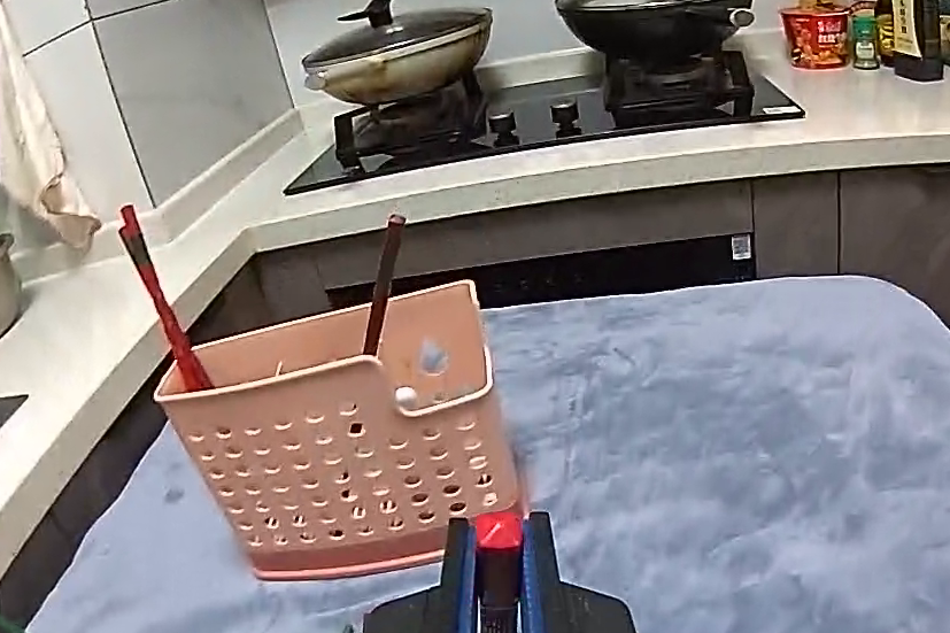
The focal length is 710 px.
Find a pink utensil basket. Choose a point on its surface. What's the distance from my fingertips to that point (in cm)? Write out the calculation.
Where the fingertips would meet: pixel (505, 561), depth: about 12.9 cm
Pink utensil basket: pixel (325, 477), depth: about 39.2 cm
Ahead = object depth - fingertip depth = 39.2 - 12.9 = 26.3 cm
Right of the fingertips: about -10.0 cm
Down from the fingertips: about 2.7 cm
Total distance = sqrt(ahead^2 + right^2 + down^2) = sqrt(26.3^2 + (-10.0)^2 + 2.7^2) = 28.3 cm
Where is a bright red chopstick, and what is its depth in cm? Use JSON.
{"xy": [179, 342], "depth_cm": 40.3}
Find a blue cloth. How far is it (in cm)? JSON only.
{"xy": [824, 518], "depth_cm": 36.9}
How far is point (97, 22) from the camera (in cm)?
80.1
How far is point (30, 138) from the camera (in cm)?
82.3
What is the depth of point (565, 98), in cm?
114.5
